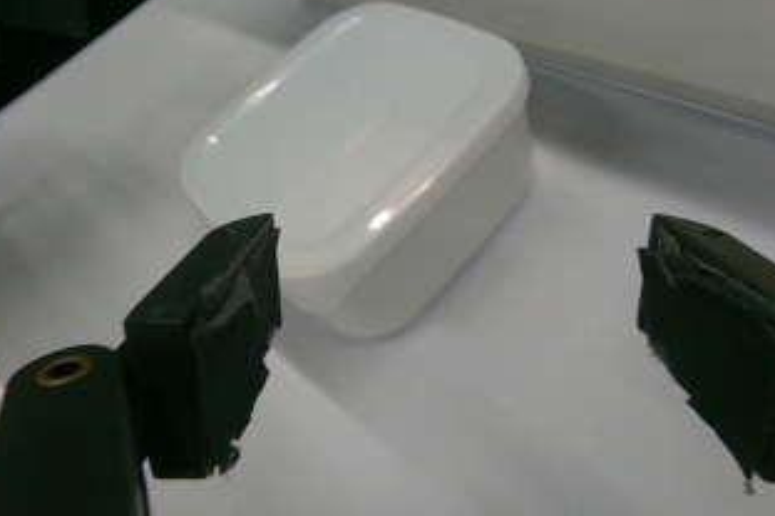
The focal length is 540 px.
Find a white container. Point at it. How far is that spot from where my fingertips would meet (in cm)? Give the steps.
Where the fingertips would meet: pixel (456, 249), depth ≈ 11.2 cm
White container: pixel (368, 142), depth ≈ 19.9 cm
Ahead = object depth − fingertip depth = 19.9 − 11.2 = 8.7 cm
Right of the fingertips ≈ -2.5 cm
Down from the fingertips ≈ -3.4 cm
Distance = √(ahead² + right² + down²) = √(8.7² + (-2.5)² + (-3.4)²) = 9.7 cm
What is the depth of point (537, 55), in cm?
28.0
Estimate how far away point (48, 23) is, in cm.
24.1
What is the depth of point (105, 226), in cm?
31.7
